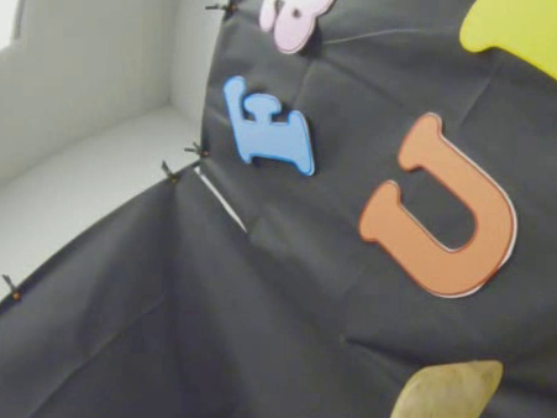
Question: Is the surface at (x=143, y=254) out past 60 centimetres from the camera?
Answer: yes

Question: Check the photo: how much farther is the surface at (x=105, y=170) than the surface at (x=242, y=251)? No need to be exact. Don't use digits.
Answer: one hundred five centimetres

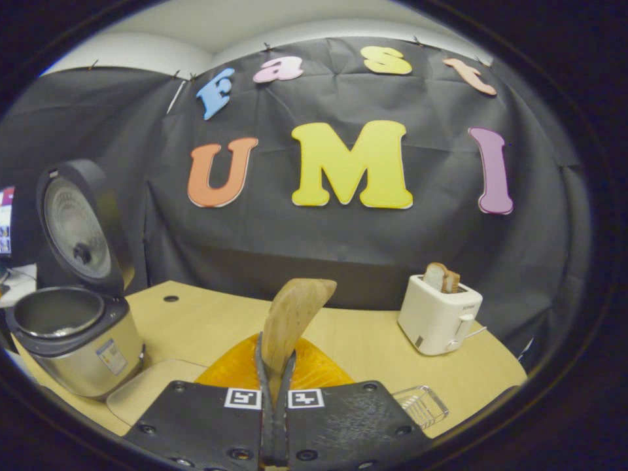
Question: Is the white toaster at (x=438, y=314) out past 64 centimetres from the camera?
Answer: no

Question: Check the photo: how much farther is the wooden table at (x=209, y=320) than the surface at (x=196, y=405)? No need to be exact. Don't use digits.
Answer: forty-three centimetres

